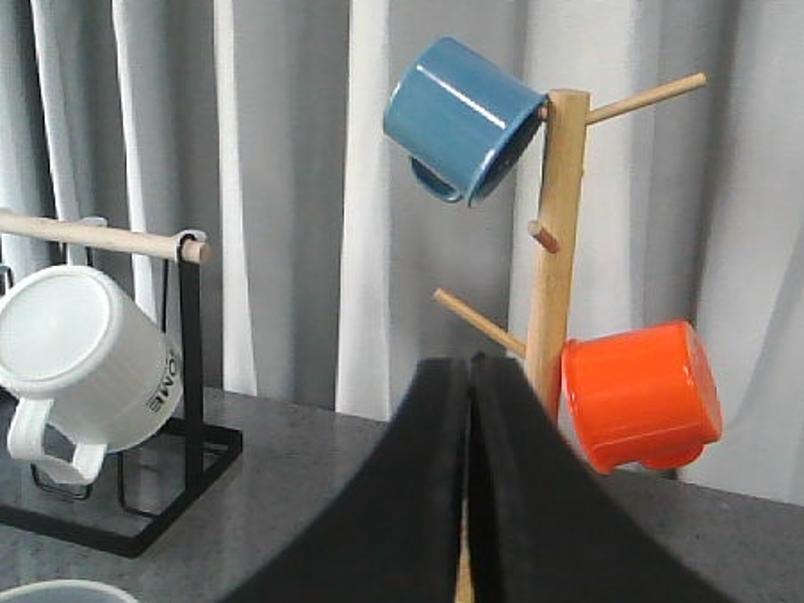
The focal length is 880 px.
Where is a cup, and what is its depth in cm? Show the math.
Location: (464, 118)
Opposite edges: (397, 87), (513, 161)
Apparent span = sqrt((513 - 397)^2 + (161 - 87)^2) = 138 px
Physical span: about 7.5 cm
Distance = focal length * physical span / apparent span = 880 * 7.5 / 138 = 47.8 cm
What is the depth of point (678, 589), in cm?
6.5
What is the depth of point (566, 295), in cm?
49.3
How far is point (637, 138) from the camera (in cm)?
57.5
